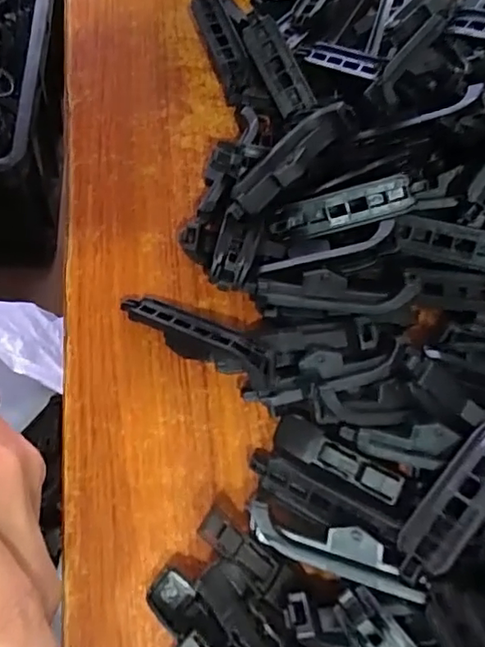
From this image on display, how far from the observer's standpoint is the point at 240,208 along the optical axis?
27.1 cm

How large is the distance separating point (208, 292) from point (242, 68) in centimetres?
13.2

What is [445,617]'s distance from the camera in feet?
0.768

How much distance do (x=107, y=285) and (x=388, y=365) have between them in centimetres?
13.3

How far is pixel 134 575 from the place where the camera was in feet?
0.806

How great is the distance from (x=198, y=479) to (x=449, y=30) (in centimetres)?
25.6

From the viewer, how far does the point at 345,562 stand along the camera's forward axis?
9.52 inches

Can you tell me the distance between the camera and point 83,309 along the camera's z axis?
26.9 centimetres

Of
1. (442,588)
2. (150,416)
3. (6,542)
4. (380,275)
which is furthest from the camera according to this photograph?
(380,275)

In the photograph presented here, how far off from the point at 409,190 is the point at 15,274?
2.273 ft

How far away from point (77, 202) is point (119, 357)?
84 millimetres

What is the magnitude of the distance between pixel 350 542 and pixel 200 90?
23.6 centimetres

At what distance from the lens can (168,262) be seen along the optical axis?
0.283 m

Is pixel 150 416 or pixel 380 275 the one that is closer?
pixel 150 416

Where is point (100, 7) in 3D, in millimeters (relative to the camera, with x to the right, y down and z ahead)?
(-88, -197, 316)

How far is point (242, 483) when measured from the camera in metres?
0.265

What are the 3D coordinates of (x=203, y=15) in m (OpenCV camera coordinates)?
(-0.023, -0.184, 0.313)

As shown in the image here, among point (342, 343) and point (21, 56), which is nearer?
point (342, 343)

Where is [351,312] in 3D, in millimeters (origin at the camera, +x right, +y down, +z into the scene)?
(47, -8, 275)

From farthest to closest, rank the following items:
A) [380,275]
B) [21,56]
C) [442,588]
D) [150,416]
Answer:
[21,56]
[380,275]
[150,416]
[442,588]

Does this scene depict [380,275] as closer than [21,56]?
Yes

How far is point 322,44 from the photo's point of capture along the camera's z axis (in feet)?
1.002

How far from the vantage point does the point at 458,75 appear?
0.282 metres
